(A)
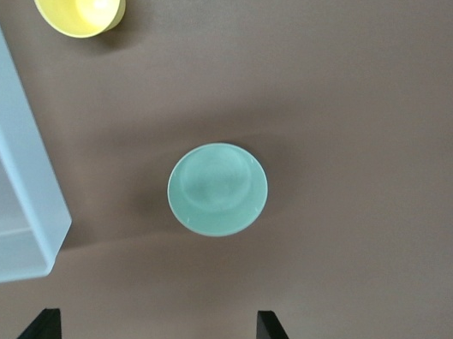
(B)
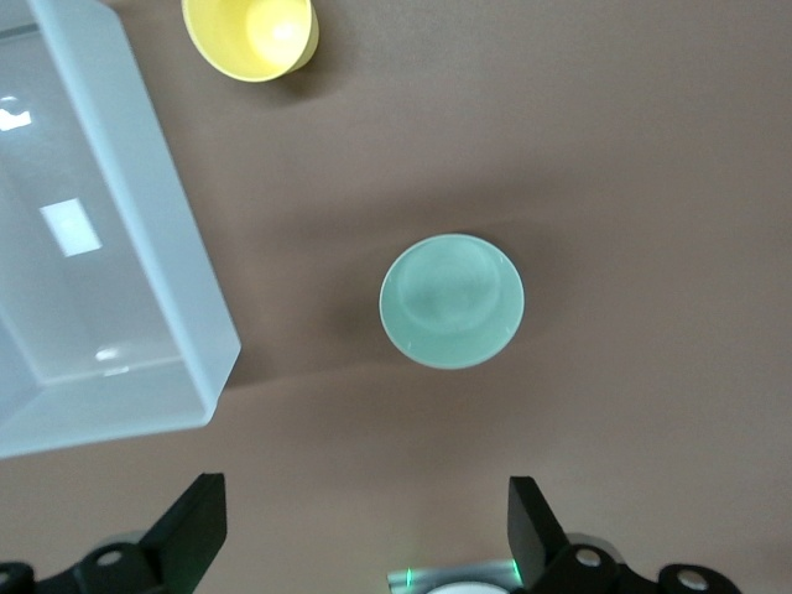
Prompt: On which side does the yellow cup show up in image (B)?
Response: left

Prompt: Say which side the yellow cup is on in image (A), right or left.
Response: left

